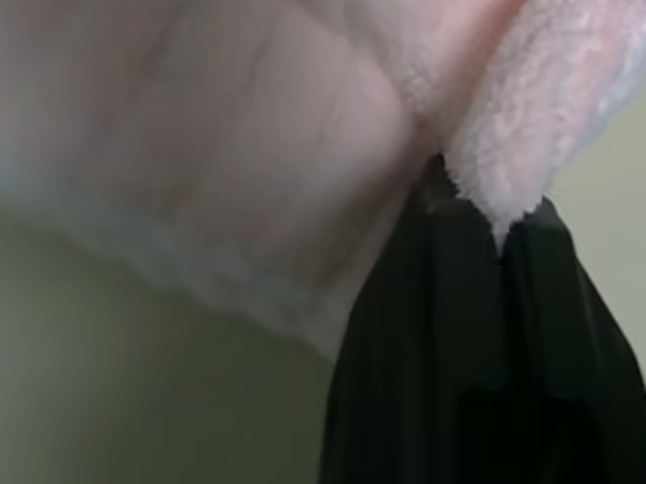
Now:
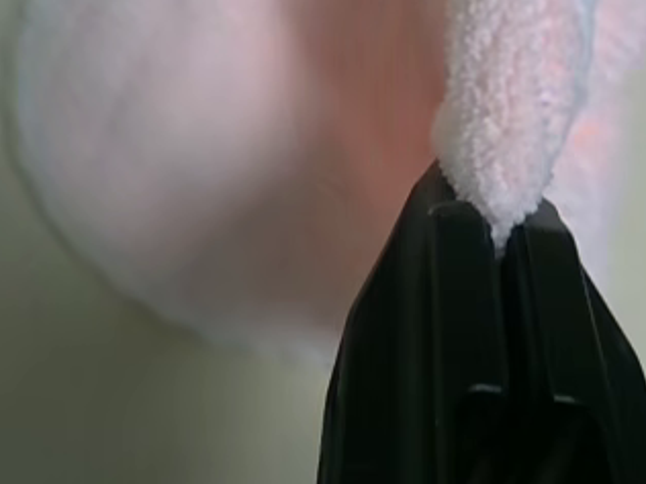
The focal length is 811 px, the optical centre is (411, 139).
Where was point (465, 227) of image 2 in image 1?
on the gripper
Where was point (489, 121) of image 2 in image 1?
moved
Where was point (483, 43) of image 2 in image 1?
moved
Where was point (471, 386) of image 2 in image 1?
on the gripper
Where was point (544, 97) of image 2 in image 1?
moved
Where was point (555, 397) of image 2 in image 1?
on the gripper
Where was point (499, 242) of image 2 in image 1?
on the gripper
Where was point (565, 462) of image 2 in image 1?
on the gripper
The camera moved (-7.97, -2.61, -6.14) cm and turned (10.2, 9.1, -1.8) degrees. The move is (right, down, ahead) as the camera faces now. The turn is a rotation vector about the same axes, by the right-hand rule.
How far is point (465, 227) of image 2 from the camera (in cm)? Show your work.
Same point in image 1: it moves with the camera, so can't triangulate
Estimated depth ≈ 10.1 cm
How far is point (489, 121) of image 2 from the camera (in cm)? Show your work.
Same point in image 1: it moved, so can't triangulate
Estimated depth ≈ 11.5 cm
